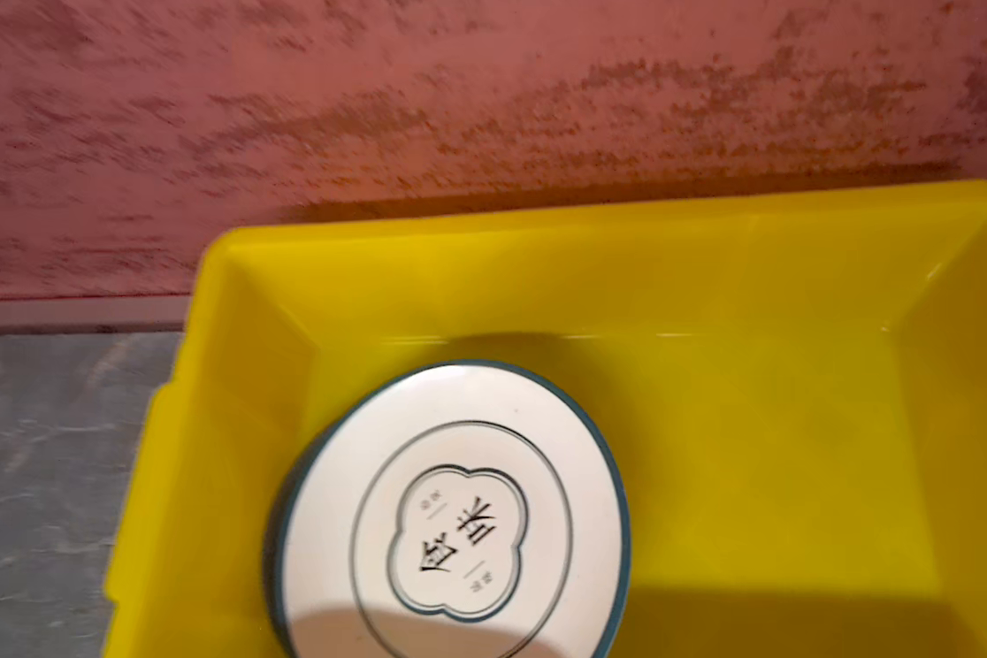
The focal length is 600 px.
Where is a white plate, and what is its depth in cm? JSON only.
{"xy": [447, 588], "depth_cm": 28.9}
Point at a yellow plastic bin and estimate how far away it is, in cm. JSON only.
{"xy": [896, 540], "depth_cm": 29.0}
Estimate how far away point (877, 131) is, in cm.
26.7
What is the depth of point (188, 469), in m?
0.263
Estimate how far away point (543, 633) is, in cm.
26.9
